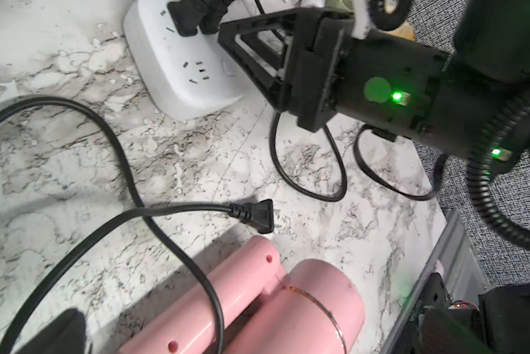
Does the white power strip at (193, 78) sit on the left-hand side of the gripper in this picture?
Yes

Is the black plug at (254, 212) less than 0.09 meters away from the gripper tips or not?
No

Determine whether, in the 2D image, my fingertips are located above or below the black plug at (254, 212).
In the 2D image, the fingertips are below the black plug at (254, 212).

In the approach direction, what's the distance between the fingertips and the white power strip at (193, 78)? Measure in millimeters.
Counting only the direction the gripper points, the white power strip at (193, 78) is ahead of the jaw tips by 188 millimeters.

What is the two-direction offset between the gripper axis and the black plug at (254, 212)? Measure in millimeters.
The in-plane displacement from the gripper axis to the black plug at (254, 212) amounts to 7 millimeters right and 97 millimeters down.

